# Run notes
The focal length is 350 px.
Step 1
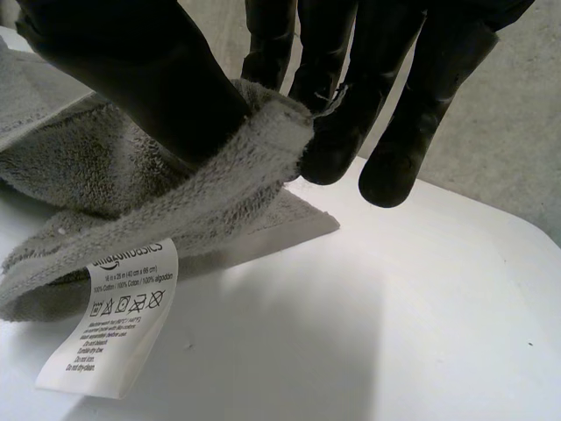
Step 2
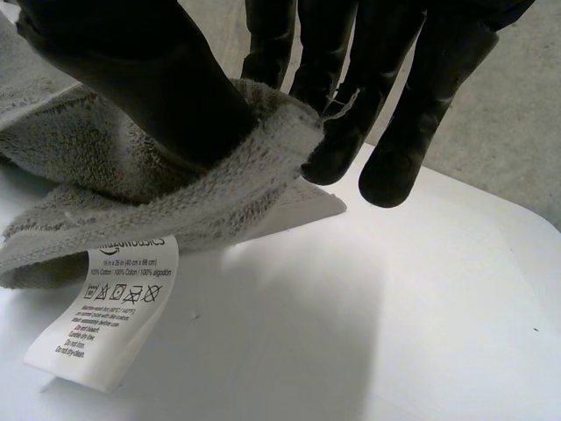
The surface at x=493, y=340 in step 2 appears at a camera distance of 218 millimetres.
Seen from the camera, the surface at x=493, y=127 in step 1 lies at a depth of 574 millimetres.
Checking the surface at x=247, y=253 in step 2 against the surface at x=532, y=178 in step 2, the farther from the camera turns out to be the surface at x=532, y=178 in step 2.
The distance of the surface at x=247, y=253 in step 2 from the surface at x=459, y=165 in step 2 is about 535 millimetres.
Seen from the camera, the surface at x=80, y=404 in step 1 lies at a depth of 127 millimetres.
